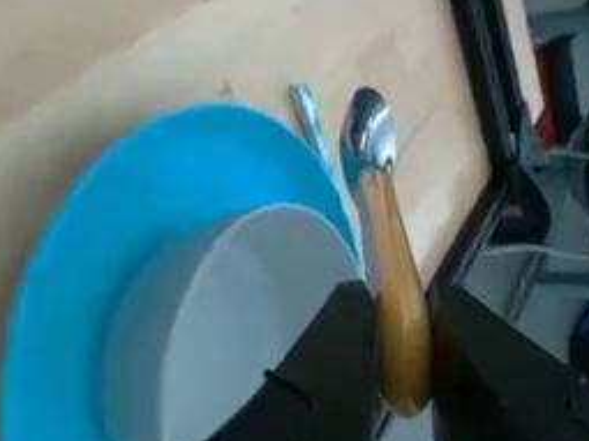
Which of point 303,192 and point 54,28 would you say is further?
point 303,192

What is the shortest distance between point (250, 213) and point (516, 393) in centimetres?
26.1

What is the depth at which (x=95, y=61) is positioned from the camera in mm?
337

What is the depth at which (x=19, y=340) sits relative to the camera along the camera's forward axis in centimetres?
28.1

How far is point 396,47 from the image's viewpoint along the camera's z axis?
56.4 centimetres

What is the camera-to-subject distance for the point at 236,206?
40.7cm

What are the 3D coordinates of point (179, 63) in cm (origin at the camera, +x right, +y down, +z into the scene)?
(-5.8, -8.0, 37.9)

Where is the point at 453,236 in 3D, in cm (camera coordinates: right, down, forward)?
(14.1, 1.4, 65.6)

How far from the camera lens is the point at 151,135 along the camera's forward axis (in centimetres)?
32.6

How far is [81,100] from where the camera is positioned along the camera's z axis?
0.332 meters

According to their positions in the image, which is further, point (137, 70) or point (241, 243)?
point (241, 243)

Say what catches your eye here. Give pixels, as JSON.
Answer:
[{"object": "handle", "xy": [393, 301]}]

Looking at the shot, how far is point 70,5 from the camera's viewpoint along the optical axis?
325 millimetres

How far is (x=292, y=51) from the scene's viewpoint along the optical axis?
1.503ft

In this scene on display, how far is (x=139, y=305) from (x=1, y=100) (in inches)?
3.95

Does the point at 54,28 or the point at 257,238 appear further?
the point at 257,238

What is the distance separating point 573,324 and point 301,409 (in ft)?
13.306

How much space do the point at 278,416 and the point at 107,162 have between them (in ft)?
0.816
